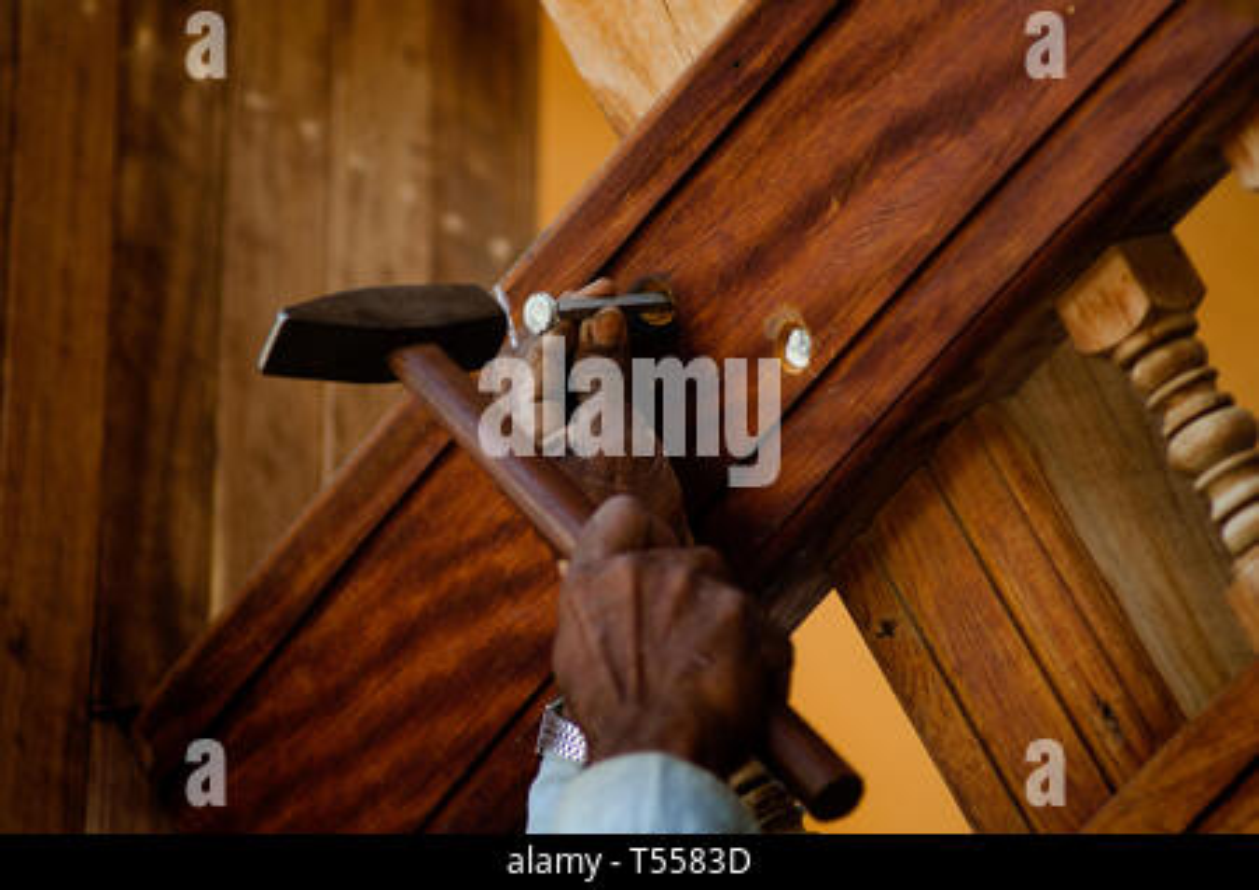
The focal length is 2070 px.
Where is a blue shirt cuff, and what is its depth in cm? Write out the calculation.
Pixel: (633, 799)
Edge pixels: (530, 793), (745, 807)
Apparent size = √((745 − 530)² + (807 − 793)²) = 215 px
Physical size ≈ 9.0 cm
Depth = focal length × physical size / apparent size = 2070 × 9.0 / 215 = 86.7 cm
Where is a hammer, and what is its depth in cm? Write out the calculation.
Pixel: (535, 488)
Edge pixels: (345, 292), (860, 790)
Apparent size = √((860 − 345)² + (790 − 292)²) = 716 px
Physical size ≈ 35.9 cm
Depth = focal length × physical size / apparent size = 2070 × 35.9 / 716 = 103.8 cm
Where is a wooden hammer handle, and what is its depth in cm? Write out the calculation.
Pixel: (563, 530)
Edge pixels: (401, 351), (849, 810)
Apparent size = √((849 − 401)² + (810 − 351)²) = 641 px
Physical size ≈ 30.0 cm
Depth = focal length × physical size / apparent size = 2070 × 30.0 / 641 = 96.9 cm
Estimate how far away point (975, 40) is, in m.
1.009
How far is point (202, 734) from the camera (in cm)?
114.5
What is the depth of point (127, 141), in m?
1.404
